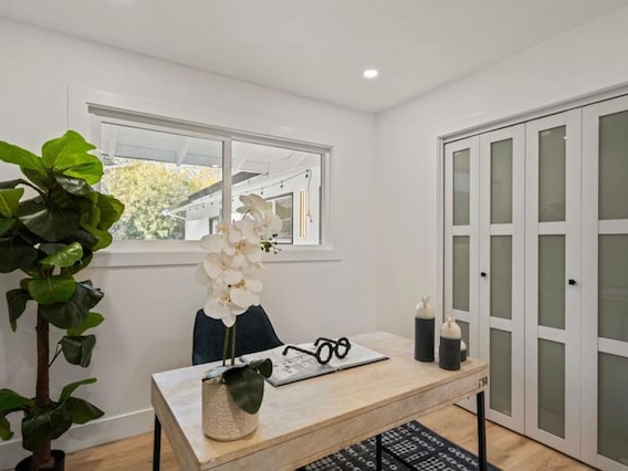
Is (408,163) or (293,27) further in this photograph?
(408,163)

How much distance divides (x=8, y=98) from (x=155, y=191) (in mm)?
942

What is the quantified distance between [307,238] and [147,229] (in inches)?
54.7

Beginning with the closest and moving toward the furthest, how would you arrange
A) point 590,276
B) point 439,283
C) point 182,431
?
point 182,431 → point 590,276 → point 439,283

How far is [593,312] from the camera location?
7.01ft

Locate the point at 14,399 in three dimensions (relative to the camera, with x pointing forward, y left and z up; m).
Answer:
(1.76, 1.46, -0.80)

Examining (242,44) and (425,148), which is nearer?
(242,44)

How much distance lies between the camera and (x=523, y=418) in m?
2.47

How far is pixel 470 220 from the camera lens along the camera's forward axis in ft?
9.31

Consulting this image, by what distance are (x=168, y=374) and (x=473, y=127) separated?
2630 millimetres

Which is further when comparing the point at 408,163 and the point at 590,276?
the point at 408,163

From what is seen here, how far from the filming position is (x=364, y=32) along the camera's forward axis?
7.31ft

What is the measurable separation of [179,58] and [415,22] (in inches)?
62.4

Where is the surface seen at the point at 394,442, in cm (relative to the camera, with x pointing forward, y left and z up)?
(234, -52, -134)

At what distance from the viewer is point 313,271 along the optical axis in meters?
3.21

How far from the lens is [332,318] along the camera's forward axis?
3326mm

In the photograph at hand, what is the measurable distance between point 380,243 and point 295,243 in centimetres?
87

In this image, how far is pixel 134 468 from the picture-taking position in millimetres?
2084

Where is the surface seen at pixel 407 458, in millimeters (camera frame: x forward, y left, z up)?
(2174, -564, -1345)

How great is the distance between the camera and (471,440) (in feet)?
7.84

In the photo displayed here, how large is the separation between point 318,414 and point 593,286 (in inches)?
74.4

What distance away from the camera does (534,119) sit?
242 cm

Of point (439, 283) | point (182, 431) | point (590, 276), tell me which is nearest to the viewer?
point (182, 431)
